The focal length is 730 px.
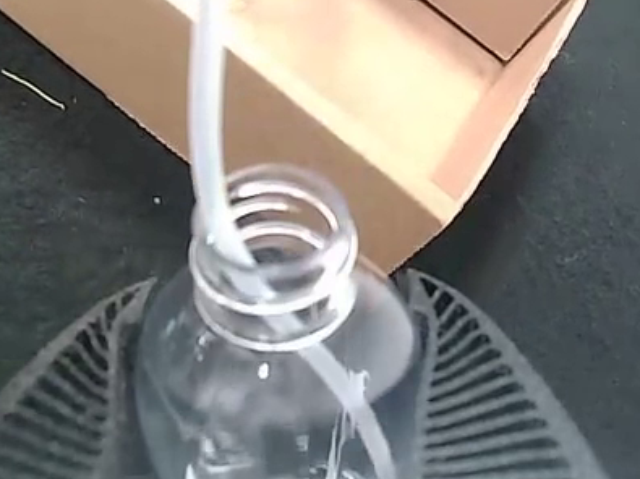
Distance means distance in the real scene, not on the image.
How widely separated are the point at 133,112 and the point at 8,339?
2.96 inches

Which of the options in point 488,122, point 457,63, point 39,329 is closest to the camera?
point 39,329

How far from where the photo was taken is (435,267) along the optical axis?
24.4cm

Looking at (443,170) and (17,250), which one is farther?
(443,170)

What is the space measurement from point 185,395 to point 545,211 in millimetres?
205

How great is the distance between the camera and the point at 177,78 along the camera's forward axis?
19.5cm

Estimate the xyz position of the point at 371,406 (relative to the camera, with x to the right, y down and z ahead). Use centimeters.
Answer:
(0.7, 2.2, 9.9)

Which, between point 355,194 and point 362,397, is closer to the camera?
point 362,397

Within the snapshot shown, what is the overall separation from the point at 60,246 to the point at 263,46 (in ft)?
0.349

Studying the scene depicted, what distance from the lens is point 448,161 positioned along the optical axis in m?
0.251

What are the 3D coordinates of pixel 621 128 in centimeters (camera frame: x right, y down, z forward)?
(12.8, -4.8, 32.0)

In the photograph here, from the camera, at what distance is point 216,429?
10.2 cm

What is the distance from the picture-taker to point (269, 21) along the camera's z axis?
26.3 cm

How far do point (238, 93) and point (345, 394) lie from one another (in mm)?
108

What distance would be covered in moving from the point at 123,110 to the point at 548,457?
6.67 inches

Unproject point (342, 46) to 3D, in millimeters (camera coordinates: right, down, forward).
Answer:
(9, -73, 273)

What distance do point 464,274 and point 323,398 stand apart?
155mm

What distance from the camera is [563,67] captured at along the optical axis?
32.4cm

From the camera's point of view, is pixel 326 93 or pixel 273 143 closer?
pixel 273 143

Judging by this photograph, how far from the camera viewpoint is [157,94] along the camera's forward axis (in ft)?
0.668

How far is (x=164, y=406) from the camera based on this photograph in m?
0.103

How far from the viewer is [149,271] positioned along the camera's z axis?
202mm

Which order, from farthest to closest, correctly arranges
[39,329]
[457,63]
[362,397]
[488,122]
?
[457,63] → [488,122] → [39,329] → [362,397]
